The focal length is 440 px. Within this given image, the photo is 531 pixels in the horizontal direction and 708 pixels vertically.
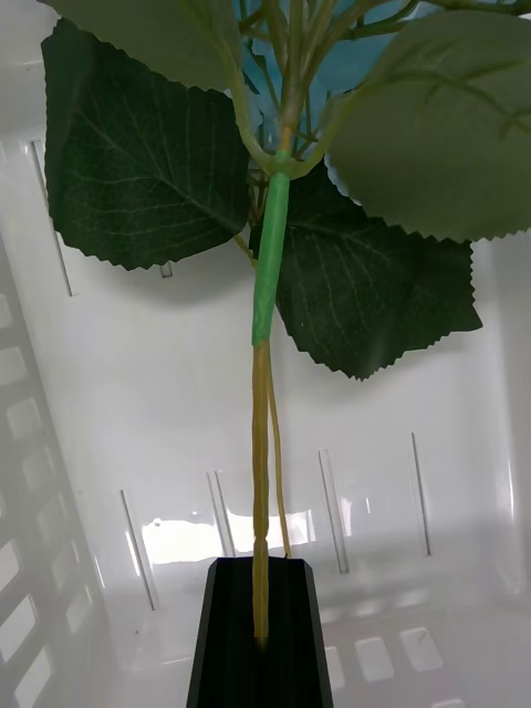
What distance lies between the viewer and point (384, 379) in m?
0.228

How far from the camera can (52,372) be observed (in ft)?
0.725

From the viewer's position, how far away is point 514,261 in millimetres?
204

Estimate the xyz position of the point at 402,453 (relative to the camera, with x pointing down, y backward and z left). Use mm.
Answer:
(53, -233, -75)

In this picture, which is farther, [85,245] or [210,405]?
[210,405]

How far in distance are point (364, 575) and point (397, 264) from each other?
0.579 feet

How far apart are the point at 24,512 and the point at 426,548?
8.16 inches

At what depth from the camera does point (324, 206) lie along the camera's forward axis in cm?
16.5

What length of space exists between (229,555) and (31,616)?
3.84 inches

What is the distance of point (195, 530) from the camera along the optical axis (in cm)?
23.6

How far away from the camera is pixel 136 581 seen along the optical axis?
0.239 meters

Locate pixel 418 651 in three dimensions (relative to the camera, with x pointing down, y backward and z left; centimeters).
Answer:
(15.6, -22.5, -8.2)

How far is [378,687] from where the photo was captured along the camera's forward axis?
21.1 cm

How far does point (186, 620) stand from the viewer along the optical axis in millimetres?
243

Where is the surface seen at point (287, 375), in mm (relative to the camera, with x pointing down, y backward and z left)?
(11, -226, -12)

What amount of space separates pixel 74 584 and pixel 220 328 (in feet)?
0.492

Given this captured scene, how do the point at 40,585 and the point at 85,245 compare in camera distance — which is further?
the point at 40,585

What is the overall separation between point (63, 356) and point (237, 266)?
0.100 m

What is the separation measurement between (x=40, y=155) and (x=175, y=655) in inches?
10.81

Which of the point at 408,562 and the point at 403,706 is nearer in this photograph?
the point at 403,706

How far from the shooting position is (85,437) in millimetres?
226

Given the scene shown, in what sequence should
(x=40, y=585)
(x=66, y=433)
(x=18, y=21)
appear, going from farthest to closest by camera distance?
(x=66, y=433)
(x=40, y=585)
(x=18, y=21)

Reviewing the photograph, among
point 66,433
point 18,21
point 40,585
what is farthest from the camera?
point 66,433
